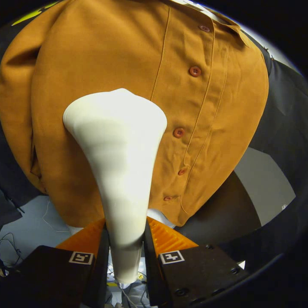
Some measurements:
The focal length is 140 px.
**Question:** Distance of the white garment steamer seen at x=117, y=162 from the lens, in cm? Just the number.
**Answer:** 11.3

**Question:** Distance of the brown button-up shirt seen at x=115, y=55 from the lens, in cm? Just the number.
**Answer:** 10.3

**Question:** Distance of the pale floor seen at x=34, y=222 from the lens, in cm? Just the number.
**Answer:** 71.3

**Question:** Distance of the spot at pixel x=40, y=93 from the lens, in cm? Just the number.
**Answer:** 9.2

**Question:** Distance of the spot at pixel x=117, y=126 from the lens, in cm? Just the number.
**Answer:** 11.9

**Question:** Distance of the spot at pixel x=135, y=94 from the lens, in cm? Just the number.
**Answer:** 14.0

